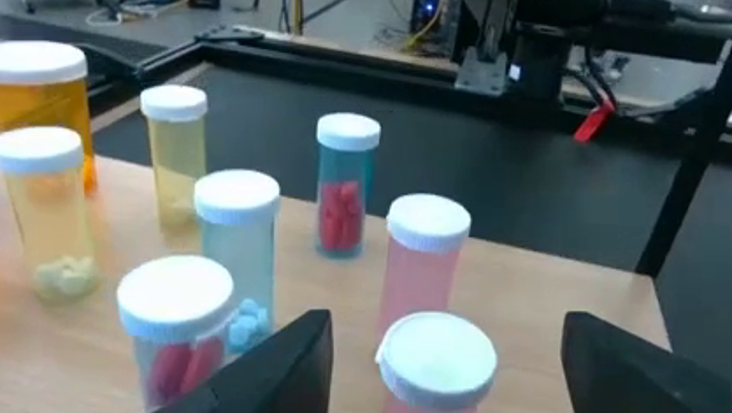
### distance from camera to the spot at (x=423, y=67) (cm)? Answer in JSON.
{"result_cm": 66.4}

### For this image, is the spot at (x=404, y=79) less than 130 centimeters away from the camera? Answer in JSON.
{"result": true}

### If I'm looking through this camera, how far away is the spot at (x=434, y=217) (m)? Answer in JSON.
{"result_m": 0.181}

